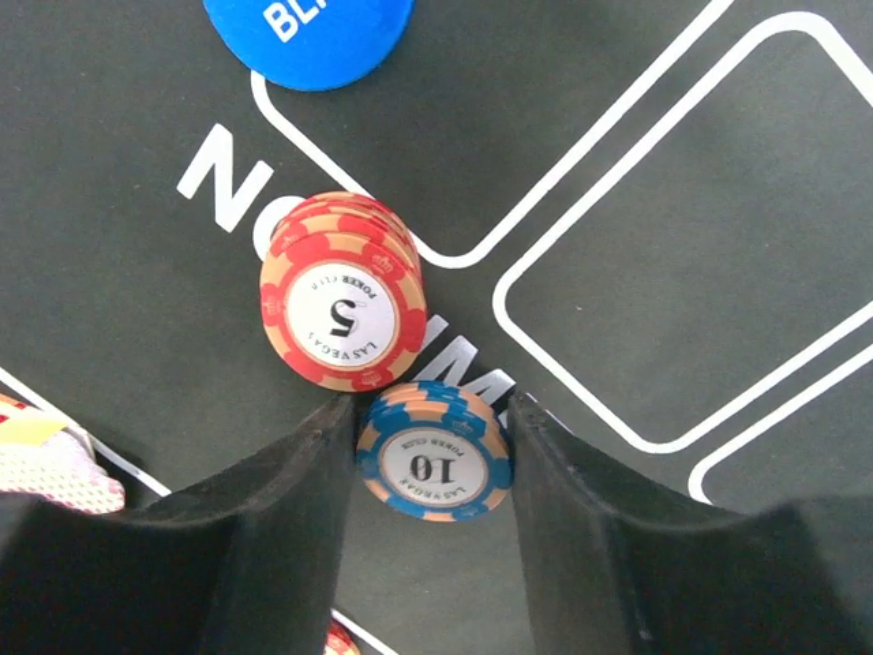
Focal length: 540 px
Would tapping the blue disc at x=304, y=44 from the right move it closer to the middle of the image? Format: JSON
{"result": "no"}
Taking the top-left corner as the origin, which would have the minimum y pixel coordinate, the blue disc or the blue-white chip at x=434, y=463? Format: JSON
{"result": "the blue disc"}
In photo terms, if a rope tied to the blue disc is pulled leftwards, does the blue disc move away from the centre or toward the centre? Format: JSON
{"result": "away from the centre"}
